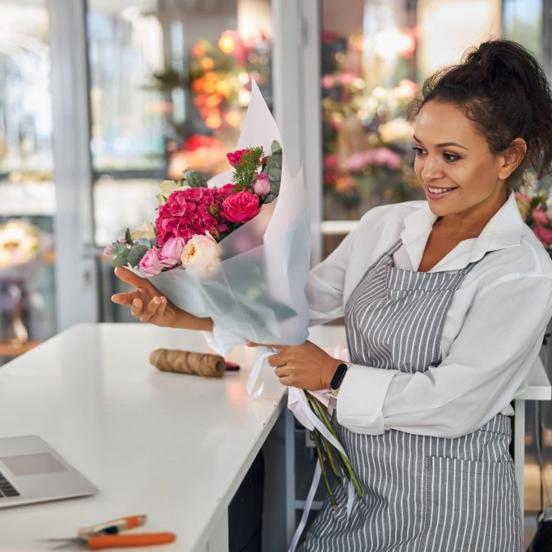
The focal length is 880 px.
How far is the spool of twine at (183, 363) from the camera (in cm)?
205.9
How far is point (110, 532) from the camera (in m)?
1.172
